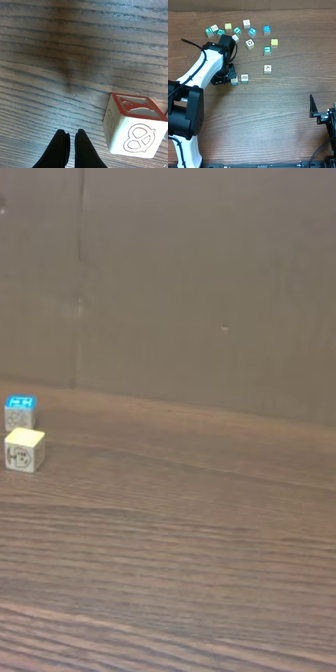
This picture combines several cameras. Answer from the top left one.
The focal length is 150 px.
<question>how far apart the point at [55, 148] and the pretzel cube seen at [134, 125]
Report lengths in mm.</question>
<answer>49</answer>
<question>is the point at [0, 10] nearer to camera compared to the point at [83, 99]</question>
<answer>yes</answer>
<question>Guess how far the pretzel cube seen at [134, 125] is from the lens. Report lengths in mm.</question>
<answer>94</answer>
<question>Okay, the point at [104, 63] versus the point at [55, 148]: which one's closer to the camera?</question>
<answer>point at [55, 148]</answer>
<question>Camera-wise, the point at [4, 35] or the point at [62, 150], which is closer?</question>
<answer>point at [62, 150]</answer>
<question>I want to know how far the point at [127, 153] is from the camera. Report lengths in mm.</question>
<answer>103</answer>
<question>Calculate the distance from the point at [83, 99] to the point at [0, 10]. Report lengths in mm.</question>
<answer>84</answer>
